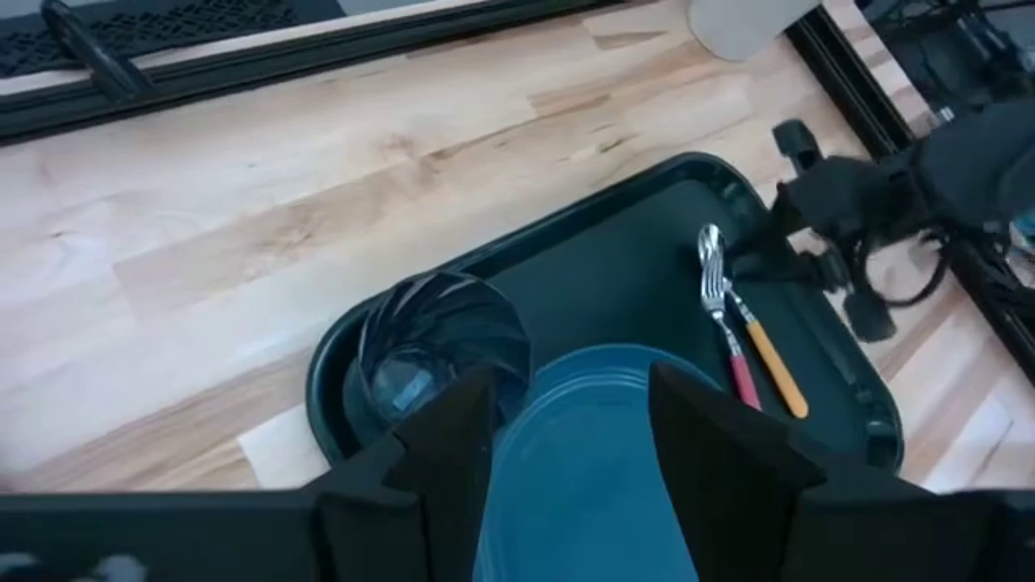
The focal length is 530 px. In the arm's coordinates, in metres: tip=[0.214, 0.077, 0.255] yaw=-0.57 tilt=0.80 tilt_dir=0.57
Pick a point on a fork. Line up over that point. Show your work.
Fork: at (713, 282)
Where the gripper would land: (380, 461)
Error right in the image ≈ 0.282 m
Error up in the image ≈ 0.161 m
Image right, in the arm's axes = (cos(yaw), sin(yaw)) = (cos(-0.57), sin(-0.57)) = (0.842, -0.540)
Image up, in the arm's axes = (-sin(yaw), cos(yaw)) = (0.540, 0.842)
Move = error right × image right + error up × image up = 0.282 × (0.842, -0.540) + 0.161 × (0.540, 0.842) = (0.324, -0.017) m
Goal = tip + move = (0.214, 0.077) + (0.324, -0.017) = (0.538, 0.060) m
Distance to move = √(0.324² + (-0.017)²) = 0.324 m
Lined up before moving (within 0.02 m)? 0.324 ≥ 0.02, so no
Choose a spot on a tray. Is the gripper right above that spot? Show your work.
Tray: at (594, 277)
Where the gripper would land: (380, 461)
Error right in the image ≈ 0.164 m
Error up in the image ≈ 0.152 m
Image right, in the arm's axes = (cos(yaw), sin(yaw)) = (cos(-0.57), sin(-0.57)) = (0.842, -0.540)
Image up, in the arm's axes = (-sin(yaw), cos(yaw)) = (0.540, 0.842)
Move = error right × image right + error up × image up = 0.164 × (0.842, -0.540) + 0.152 × (0.540, 0.842) = (0.220, 0.039) m
Goal = tip + move = (0.214, 0.077) + (0.220, 0.039) = (0.434, 0.116) m
Distance to move = √(0.220² + 0.039²) = 0.223 m
Lined up (within 0.02 m)? 0.223 ≥ 0.02, so no
